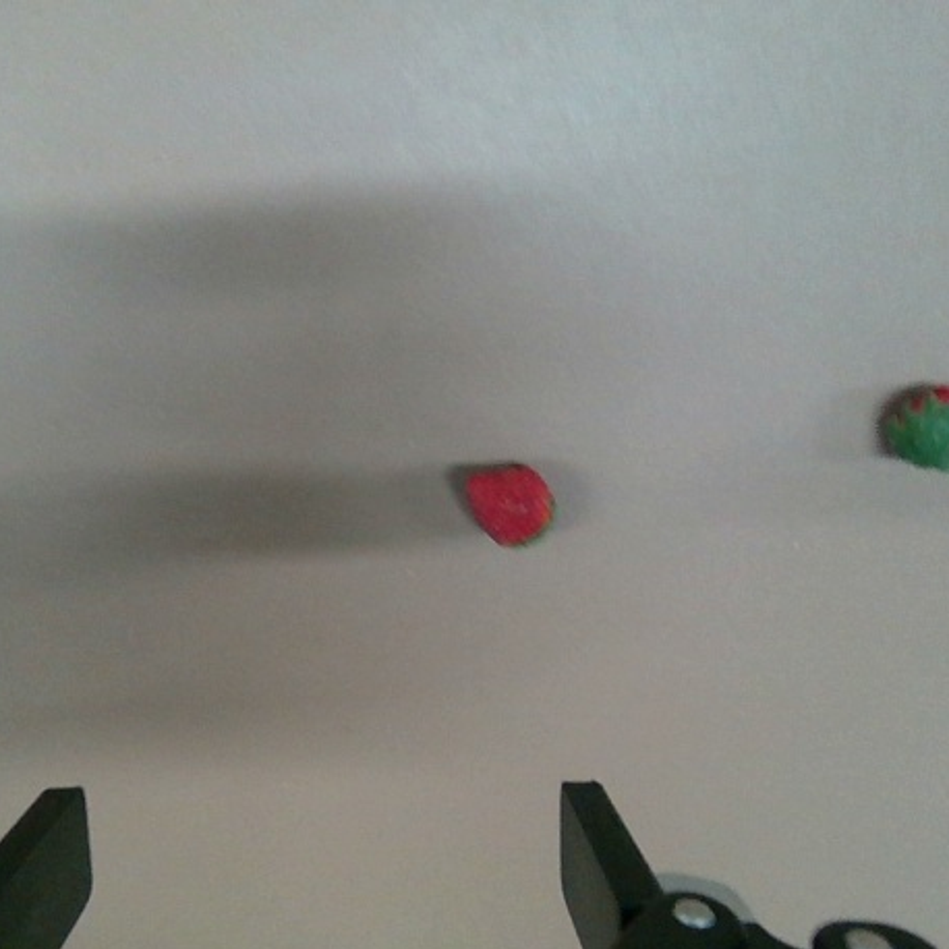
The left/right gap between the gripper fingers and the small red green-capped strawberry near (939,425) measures 221 millimeters to the right.
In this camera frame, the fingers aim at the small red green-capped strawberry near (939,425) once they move up.
